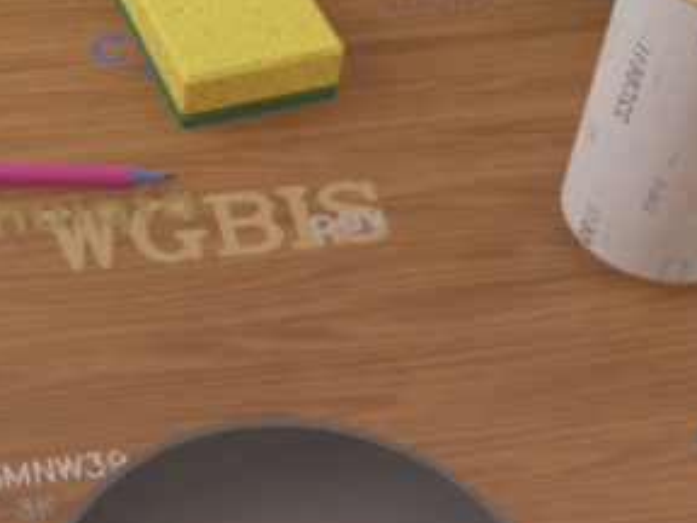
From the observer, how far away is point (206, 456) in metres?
0.557

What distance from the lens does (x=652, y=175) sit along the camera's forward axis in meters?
0.632

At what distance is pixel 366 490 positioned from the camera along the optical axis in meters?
0.565

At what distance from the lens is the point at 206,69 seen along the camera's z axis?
2.224ft

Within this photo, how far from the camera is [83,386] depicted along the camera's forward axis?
607 mm

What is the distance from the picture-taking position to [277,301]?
641mm

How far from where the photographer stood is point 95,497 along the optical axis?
1.750ft
